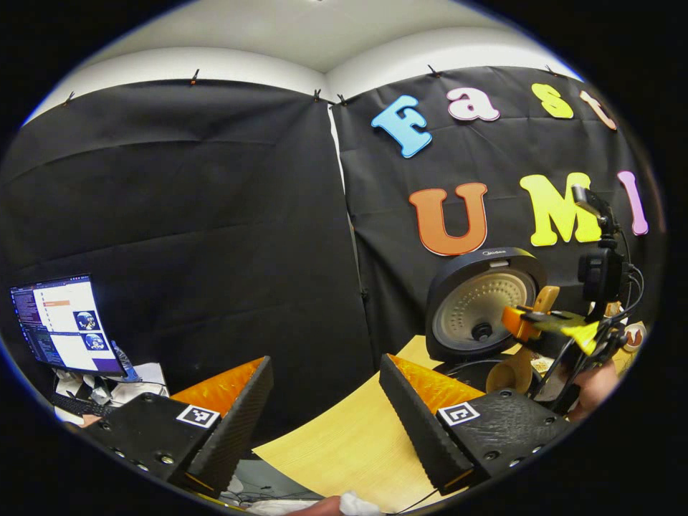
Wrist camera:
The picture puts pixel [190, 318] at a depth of 59.1 cm.
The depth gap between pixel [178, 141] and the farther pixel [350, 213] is 46.8 cm.
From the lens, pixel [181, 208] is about 59.1 cm away.
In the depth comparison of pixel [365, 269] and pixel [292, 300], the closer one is pixel [292, 300].
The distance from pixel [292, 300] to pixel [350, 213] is 50.9 cm.
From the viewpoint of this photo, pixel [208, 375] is 58.8 cm away.
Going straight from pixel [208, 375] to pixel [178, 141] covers 95.8 cm.
